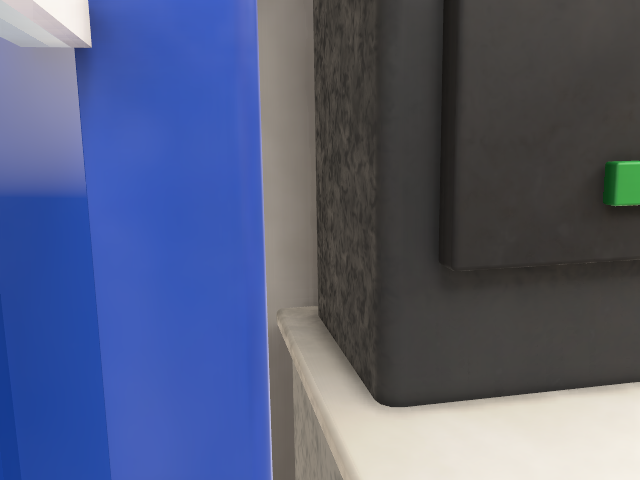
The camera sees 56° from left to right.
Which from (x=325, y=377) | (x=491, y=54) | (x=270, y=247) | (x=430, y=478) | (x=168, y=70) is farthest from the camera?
(x=270, y=247)

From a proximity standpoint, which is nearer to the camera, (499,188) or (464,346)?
(499,188)

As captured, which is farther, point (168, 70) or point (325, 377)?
point (325, 377)

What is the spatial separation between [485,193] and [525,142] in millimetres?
101

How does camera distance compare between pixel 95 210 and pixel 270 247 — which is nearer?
pixel 95 210

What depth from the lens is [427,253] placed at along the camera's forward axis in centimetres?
101.7

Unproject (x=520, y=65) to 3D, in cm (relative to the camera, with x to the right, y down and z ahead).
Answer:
(30.7, -26.7, 92.9)

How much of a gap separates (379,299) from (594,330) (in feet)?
1.344

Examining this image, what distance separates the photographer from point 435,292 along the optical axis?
103.2cm

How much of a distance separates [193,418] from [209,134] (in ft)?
0.282

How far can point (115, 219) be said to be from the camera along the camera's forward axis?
0.171 m

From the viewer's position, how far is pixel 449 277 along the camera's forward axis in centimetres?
103.3

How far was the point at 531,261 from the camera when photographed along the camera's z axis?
99.1 cm

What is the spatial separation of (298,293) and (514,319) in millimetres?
798

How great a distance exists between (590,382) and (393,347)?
1.292ft

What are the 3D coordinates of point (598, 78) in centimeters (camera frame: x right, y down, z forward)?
(44.0, -25.5, 95.9)

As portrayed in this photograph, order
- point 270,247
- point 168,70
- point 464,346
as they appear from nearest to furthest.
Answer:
1. point 168,70
2. point 464,346
3. point 270,247

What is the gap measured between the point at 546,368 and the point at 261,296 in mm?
1033

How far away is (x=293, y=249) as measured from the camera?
1.733 meters

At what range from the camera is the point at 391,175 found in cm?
98.9

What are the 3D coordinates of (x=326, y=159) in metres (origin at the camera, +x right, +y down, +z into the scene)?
(0.015, -0.184, 1.391)

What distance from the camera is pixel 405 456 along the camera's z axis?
89.9cm

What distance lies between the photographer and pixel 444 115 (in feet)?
3.176
